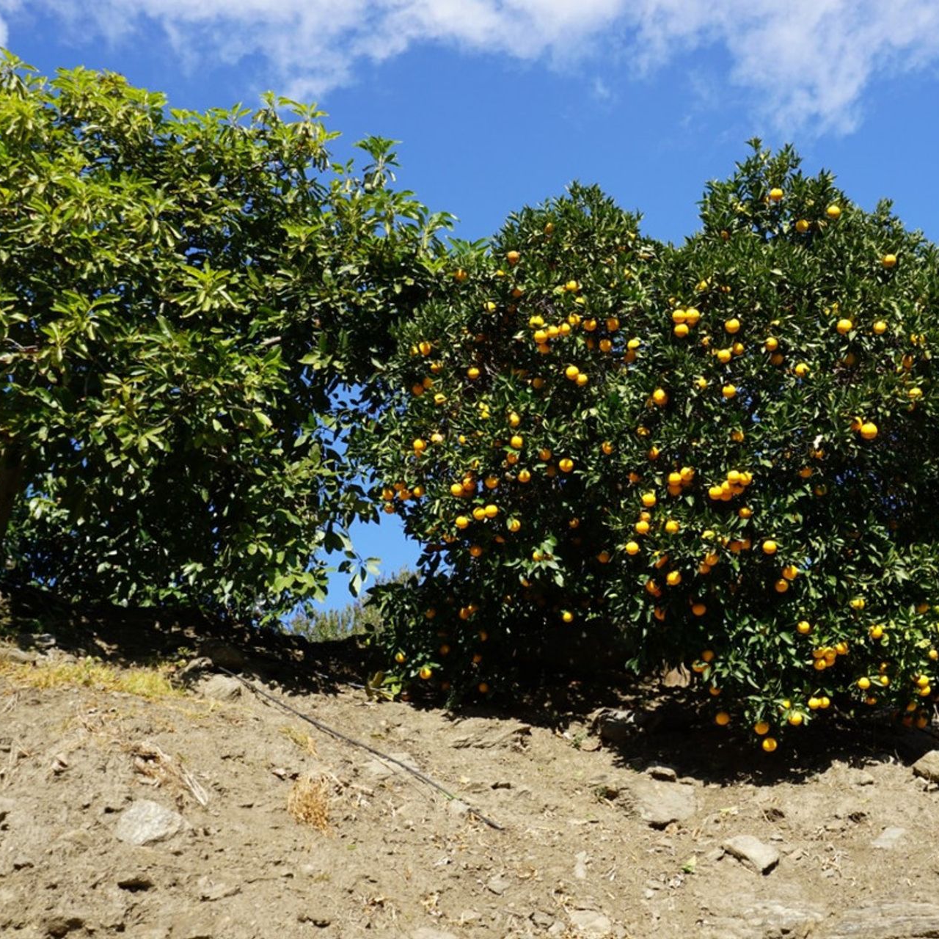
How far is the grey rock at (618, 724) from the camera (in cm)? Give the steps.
Endpoints: (593, 727), (639, 727)
Actual size ≈ 35.3 cm
Size in pixels = 639 − 593 = 46 px
Focal length ≈ 1150 px
Depth = focal length × actual size ÷ size in pixels = 1150 × 35.3 ÷ 46 = 882.5 cm
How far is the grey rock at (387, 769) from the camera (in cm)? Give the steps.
Endpoints: (358, 771), (413, 765)
Actual size ≈ 36.7 cm
Size in pixels = √((413 − 358)² + (771 − 765)²) = 55 px
Depth = focal length × actual size ÷ size in pixels = 1150 × 36.7 ÷ 55 = 767.4 cm
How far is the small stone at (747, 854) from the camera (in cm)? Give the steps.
Endpoints: (727, 838), (775, 867)
Actual size ≈ 34.8 cm
Size in pixels = √((775 − 727)² + (867 − 838)²) = 56 px
Depth = focal length × actual size ÷ size in pixels = 1150 × 34.8 ÷ 56 = 714.6 cm
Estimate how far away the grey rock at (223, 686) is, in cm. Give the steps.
Endpoints: (198, 684), (244, 690)
Actual size ≈ 32.5 cm
Size in pixels = √((244 − 198)² + (690 − 684)²) = 46 px
Depth = focal length × actual size ÷ size in pixels = 1150 × 32.5 ÷ 46 = 812.5 cm
